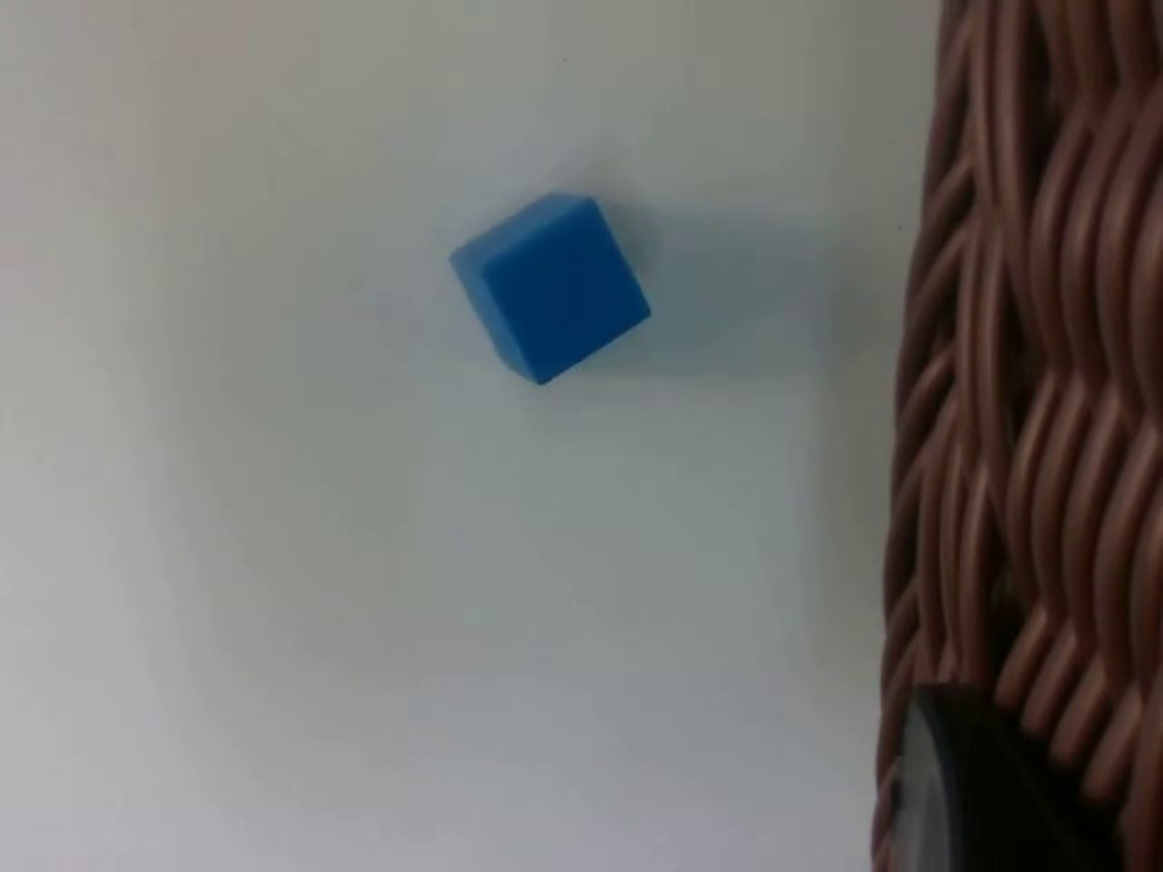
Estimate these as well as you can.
Prompt: How far should the jaws open to grab the blue block at column 549, row 289 (cm)?
Response: 3.6

Prompt: Camera distance of the blue block at column 549, row 289 (cm)?
Response: 23.7

